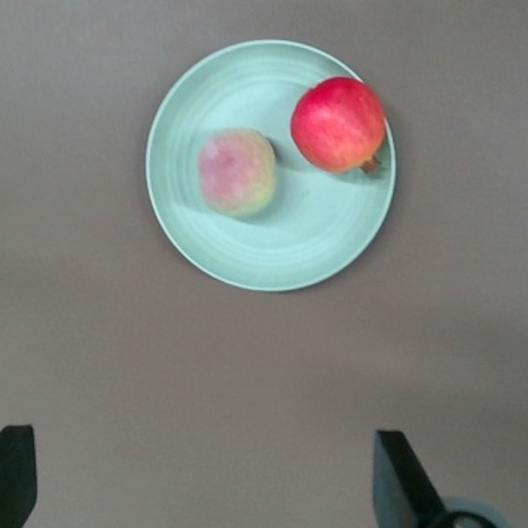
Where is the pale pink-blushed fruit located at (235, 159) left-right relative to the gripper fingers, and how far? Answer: Right: 0.4 cm
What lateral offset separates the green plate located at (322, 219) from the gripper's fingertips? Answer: Right: 8.4 cm
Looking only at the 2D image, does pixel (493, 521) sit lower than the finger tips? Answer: Yes
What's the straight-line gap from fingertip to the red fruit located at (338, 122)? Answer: 33.7 cm
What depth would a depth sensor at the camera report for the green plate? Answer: 53.9 cm
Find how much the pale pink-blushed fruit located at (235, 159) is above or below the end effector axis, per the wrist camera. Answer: Up: 8.3 cm
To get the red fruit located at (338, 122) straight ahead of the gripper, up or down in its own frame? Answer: Up
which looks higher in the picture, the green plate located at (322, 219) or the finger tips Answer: The green plate located at (322, 219)
